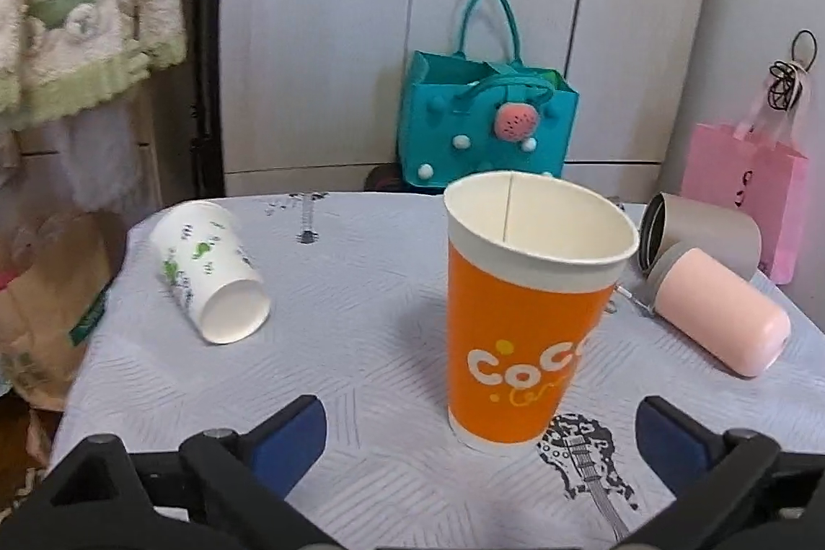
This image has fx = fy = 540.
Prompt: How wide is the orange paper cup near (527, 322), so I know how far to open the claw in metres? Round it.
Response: 0.07

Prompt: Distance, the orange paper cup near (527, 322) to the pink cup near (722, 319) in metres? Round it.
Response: 0.21

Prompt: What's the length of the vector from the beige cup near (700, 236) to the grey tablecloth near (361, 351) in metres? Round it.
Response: 0.30

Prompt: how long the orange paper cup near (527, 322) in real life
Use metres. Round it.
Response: 0.14

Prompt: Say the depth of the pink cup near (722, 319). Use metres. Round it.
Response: 0.37

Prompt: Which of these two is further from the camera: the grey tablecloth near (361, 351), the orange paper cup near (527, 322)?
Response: grey tablecloth

